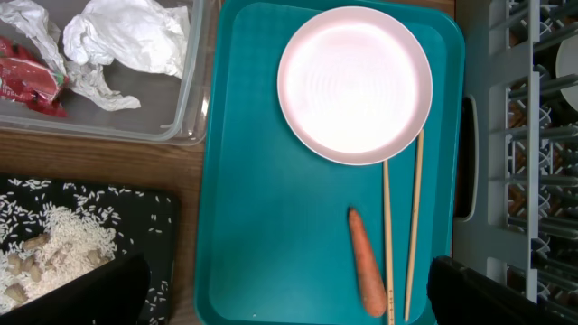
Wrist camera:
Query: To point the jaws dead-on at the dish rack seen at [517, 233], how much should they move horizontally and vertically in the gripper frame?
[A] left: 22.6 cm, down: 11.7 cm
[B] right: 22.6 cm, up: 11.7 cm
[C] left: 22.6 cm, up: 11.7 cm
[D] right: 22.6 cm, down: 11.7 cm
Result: [D]
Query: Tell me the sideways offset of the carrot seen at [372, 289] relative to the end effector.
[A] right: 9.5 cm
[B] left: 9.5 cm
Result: [A]
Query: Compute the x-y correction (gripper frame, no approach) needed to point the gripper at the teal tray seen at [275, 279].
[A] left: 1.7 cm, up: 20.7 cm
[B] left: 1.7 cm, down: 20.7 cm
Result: [B]
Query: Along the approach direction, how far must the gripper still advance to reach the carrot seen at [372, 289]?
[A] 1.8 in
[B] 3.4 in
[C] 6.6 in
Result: [C]
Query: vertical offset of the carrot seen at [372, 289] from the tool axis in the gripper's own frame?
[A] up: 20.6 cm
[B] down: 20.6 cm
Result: [B]
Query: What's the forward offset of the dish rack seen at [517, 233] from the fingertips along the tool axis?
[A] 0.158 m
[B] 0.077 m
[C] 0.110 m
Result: [A]
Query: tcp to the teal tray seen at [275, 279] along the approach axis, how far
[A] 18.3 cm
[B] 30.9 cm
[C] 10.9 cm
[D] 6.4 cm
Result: [A]
